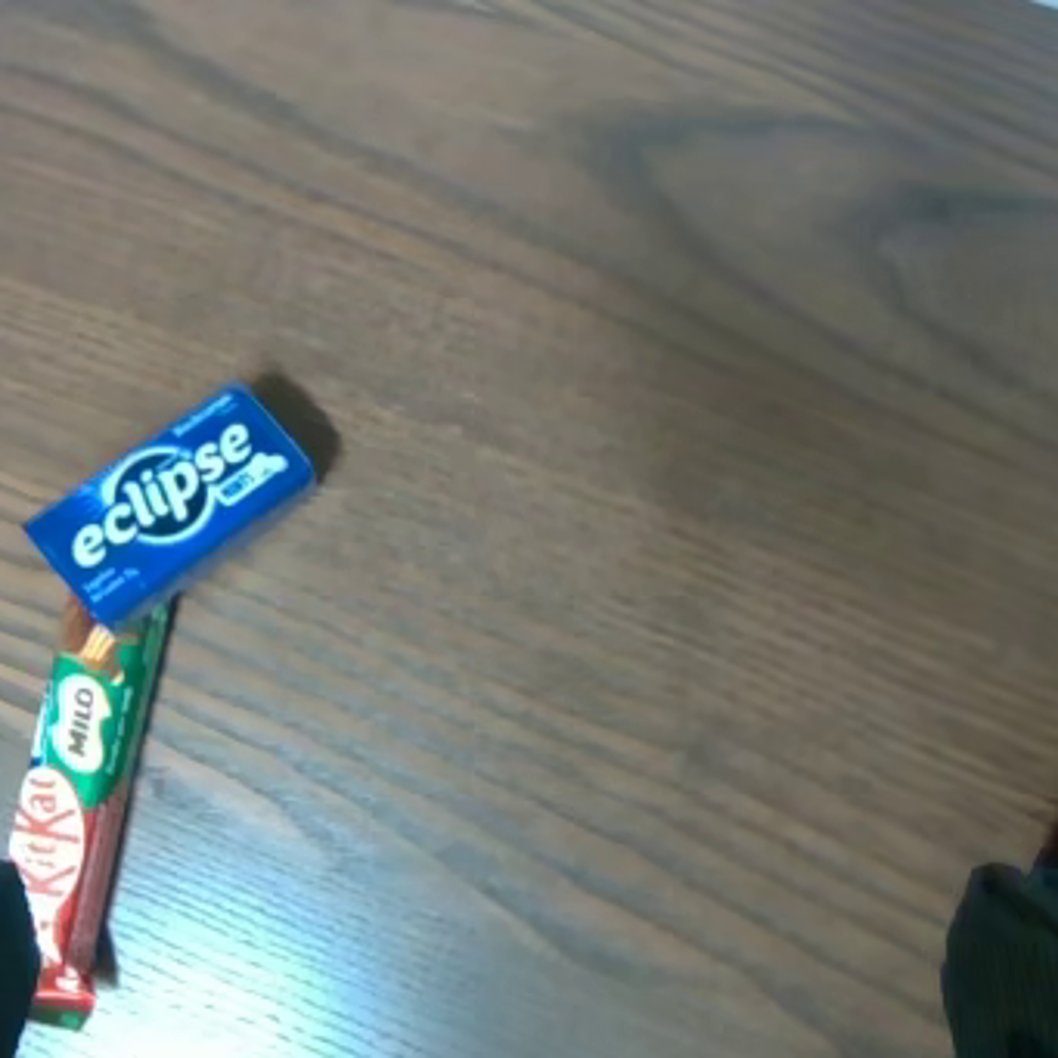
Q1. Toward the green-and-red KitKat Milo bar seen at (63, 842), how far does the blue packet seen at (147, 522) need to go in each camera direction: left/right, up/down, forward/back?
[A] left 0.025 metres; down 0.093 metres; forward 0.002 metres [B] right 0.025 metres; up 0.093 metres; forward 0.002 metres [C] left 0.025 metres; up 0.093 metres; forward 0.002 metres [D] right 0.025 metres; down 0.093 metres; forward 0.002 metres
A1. [A] left 0.025 metres; down 0.093 metres; forward 0.002 metres

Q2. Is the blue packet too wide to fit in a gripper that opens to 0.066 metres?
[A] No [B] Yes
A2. [A] No

